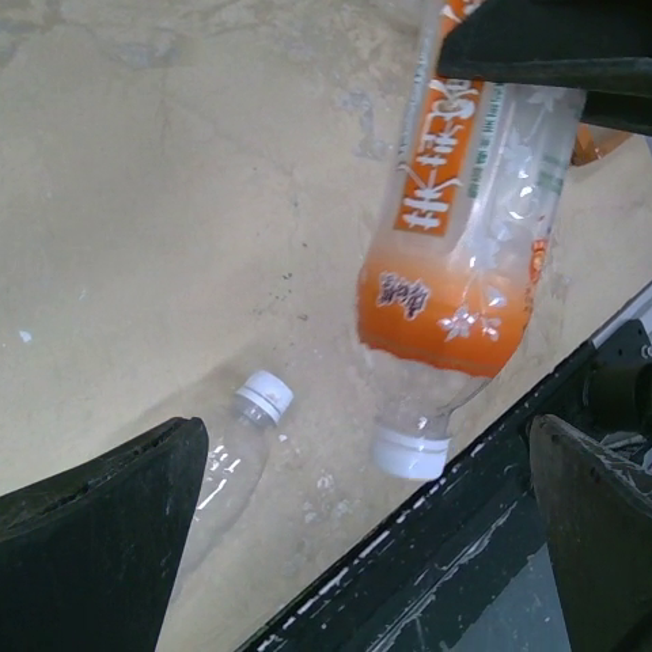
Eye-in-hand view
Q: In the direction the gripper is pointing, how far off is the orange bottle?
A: Estimated 2.5 inches.
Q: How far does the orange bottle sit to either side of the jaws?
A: 1.0 inches right, approximately.
